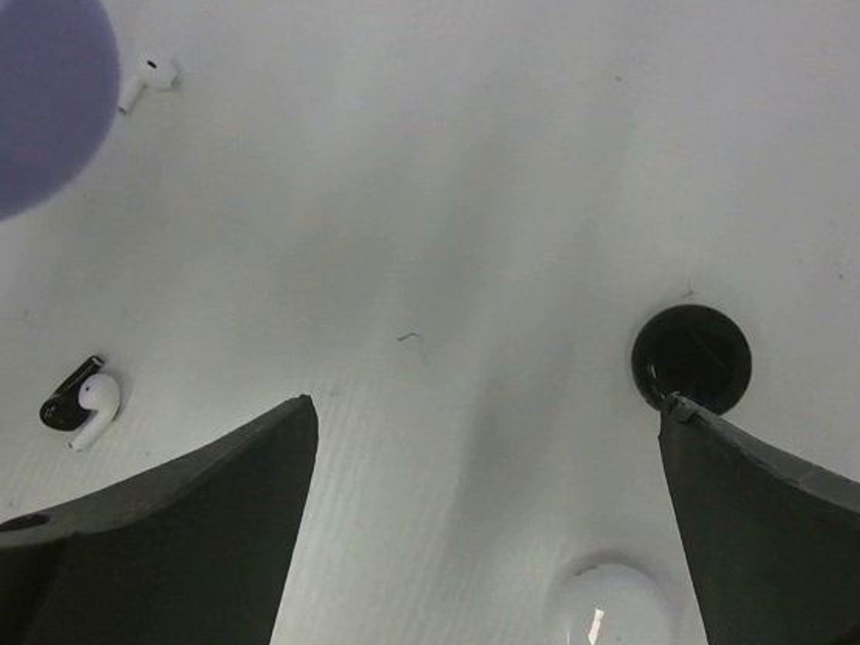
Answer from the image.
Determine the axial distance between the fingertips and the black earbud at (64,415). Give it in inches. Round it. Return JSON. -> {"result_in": 2}
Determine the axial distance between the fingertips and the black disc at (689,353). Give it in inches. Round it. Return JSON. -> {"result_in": 3}
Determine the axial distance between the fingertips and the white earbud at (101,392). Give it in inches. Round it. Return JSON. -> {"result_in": 2}
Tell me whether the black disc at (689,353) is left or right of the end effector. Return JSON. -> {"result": "right"}
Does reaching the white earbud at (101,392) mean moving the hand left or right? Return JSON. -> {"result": "left"}
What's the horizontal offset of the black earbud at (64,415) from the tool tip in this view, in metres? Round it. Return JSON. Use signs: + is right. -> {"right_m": -0.18}
